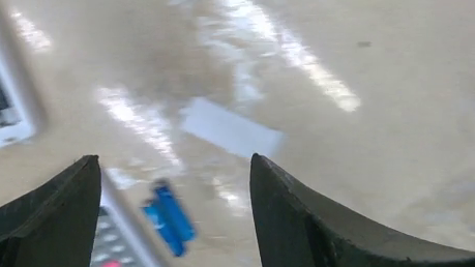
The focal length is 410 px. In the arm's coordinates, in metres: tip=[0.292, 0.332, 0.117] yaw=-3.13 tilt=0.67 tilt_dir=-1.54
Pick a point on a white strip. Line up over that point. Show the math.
White strip: at (209, 122)
Where the gripper would land: (178, 105)
Offset right in the picture: about 0.020 m
Offset up in the picture: about -0.011 m
Picture right, in the arm's axes = (cos(yaw), sin(yaw)) = (cos(-3.13), sin(-3.13)) = (-1.000, -0.012)
Picture up, in the arm's axes = (-sin(yaw), cos(yaw)) = (0.012, -1.000)
Move = offset right * picture right + offset up * picture up = 0.020 * (-1.000, -0.012) + (-0.011) * (0.012, -1.000) = (-0.020, 0.011) m
Target = tip + move = (0.292, 0.332) + (-0.020, 0.011) = (0.272, 0.343) m
Distance to move = sqrt((-0.020)^2 + 0.011^2) = 0.023 m
Lined up to begin with (within 0.02 m)? 0.023 >= 0.02, so no
